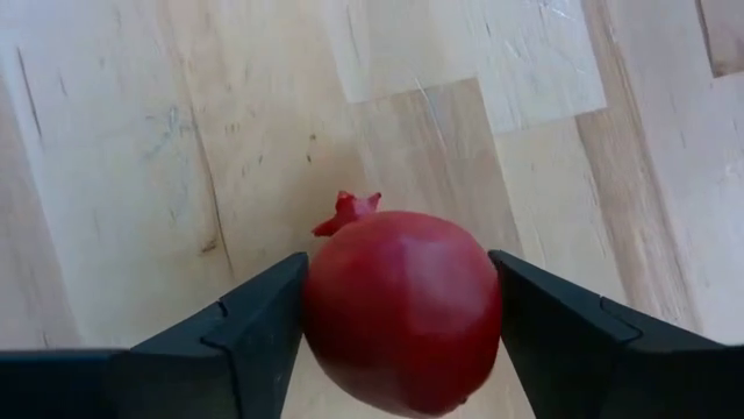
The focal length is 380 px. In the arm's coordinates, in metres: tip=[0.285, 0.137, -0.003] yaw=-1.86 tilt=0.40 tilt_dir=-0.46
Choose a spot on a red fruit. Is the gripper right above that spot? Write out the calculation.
Red fruit: pixel (401, 297)
Spot straight below the gripper: (404, 271)
Offset right in the picture ≈ -0.006 m
Offset up in the picture ≈ -0.001 m
Picture right, in the arm's axes = (cos(yaw), sin(yaw)) = (cos(-1.86), sin(-1.86)) = (-0.285, -0.958)
Picture up, in the arm's axes = (-sin(yaw), cos(yaw)) = (0.958, -0.285)
Move = offset right × picture right + offset up × picture up = -0.006 × (-0.285, -0.958) + (-0.001) × (0.958, -0.285) = (0.001, 0.006) m
Goal = tip + move = (0.285, 0.137) + (0.001, 0.006) = (0.286, 0.143) m
Distance to move = √(0.001² + 0.006²) = 0.006 m
Lined up (within 0.02 m)? 0.006 < 0.02, so yes
